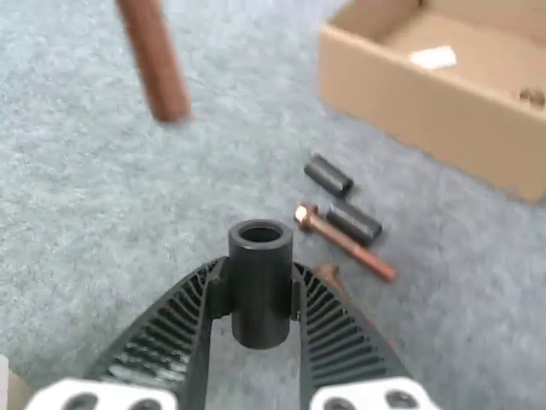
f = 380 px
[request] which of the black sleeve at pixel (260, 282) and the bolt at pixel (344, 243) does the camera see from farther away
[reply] The bolt
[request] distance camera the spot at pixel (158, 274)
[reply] 25.7cm
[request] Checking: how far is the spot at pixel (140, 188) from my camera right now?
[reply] 29.9cm
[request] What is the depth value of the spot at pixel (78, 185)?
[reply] 30.5cm
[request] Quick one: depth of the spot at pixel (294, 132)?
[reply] 32.3cm
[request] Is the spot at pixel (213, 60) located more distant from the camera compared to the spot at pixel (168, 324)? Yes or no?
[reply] Yes
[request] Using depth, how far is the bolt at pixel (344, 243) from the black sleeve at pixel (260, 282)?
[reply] 14.7cm
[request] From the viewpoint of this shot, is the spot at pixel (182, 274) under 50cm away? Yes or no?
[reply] Yes
